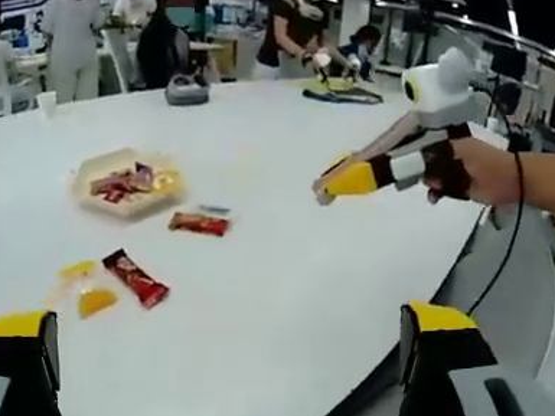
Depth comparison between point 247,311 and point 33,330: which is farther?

point 247,311

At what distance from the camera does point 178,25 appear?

around 1212 mm

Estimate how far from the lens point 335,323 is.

around 348 mm

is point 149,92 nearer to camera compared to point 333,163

nope

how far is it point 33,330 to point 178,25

around 1510 mm

